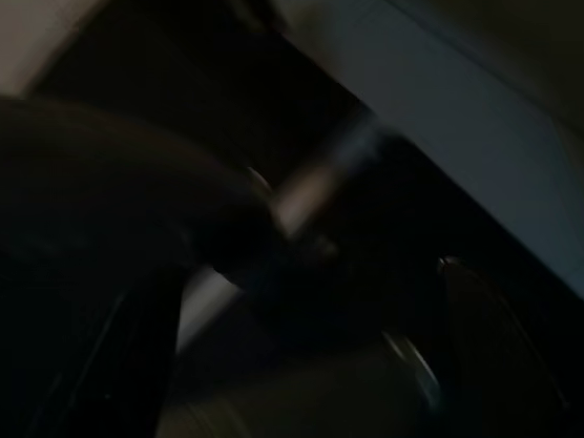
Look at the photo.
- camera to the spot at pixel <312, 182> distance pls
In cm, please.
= 74.7
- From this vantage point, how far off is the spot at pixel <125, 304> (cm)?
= 8.5
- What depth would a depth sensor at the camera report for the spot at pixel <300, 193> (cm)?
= 74.7
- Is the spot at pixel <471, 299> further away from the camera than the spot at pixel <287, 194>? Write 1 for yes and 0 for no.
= 0
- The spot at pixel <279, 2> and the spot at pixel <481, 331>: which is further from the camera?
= spot at pixel <279, 2>
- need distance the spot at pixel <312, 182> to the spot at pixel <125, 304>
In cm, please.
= 67.1
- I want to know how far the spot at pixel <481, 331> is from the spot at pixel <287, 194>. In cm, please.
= 67.1
